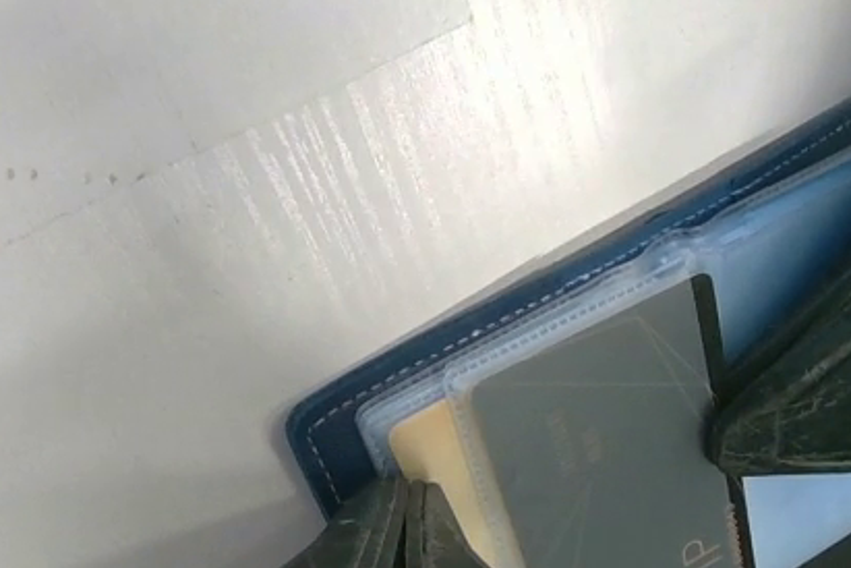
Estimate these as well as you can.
Does the flat dark grey credit card at (620, 455) lie within pixel columns 0 to width / 2?
A: yes
B: no
B
Is the flat dark grey credit card at (620, 455) closer to the left or right edge of the photo?
A: right
B: left
A
